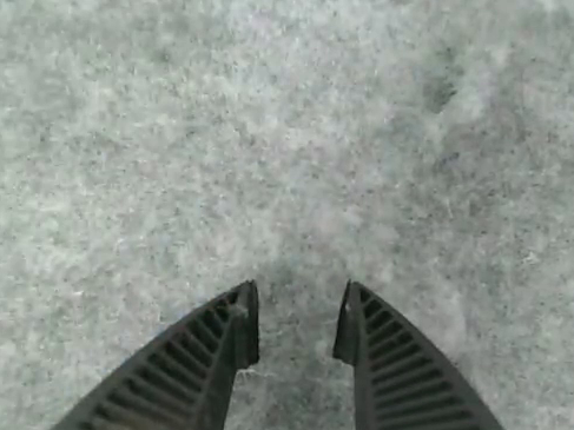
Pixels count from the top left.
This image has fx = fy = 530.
1. which of the surface at (x=25, y=176) and the surface at (x=573, y=14) does the camera see from farther away
surface at (x=573, y=14)
2. Depth to the surface at (x=250, y=285), please. Give it in cm. Number only.
12.1
3. what depth is the surface at (x=11, y=77) at
Give it in cm. Number only.
13.3
4. Estimate the true distance between the surface at (x=573, y=14) and the surface at (x=114, y=43). Give it in cm. Number only.
12.8
5. Depth reading at the surface at (x=554, y=401) (cm)? Number only.
14.0
6. the depth at the surface at (x=307, y=321) (cm)? Number only.
13.5
7. Report the depth value at the surface at (x=114, y=43). Give it in cm. Number only.
13.7
